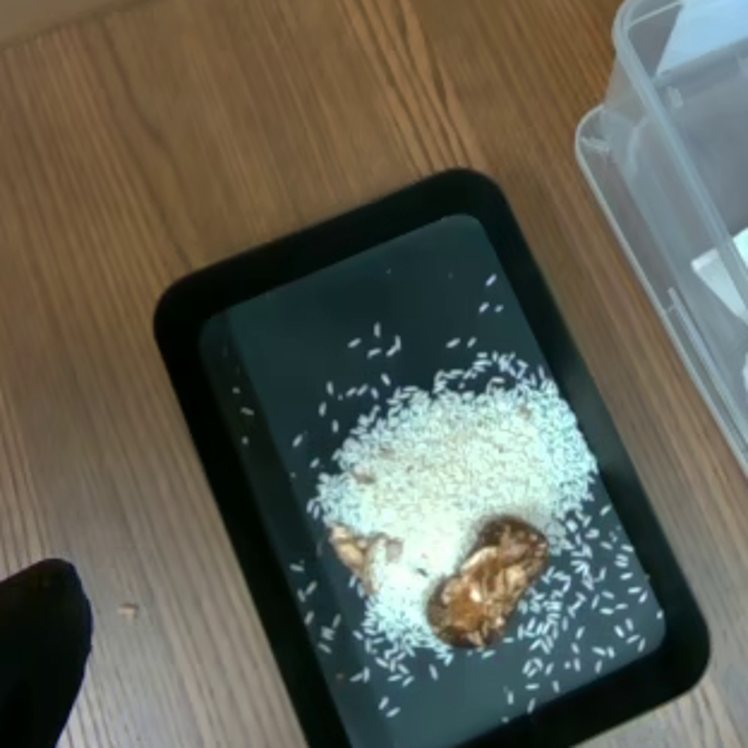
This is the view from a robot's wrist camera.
Judging from the image, the brown food scrap at (x=478, y=595) is about 6.8cm long.
In reality, the brown food scrap at (x=478, y=595) is 3.2cm wide.
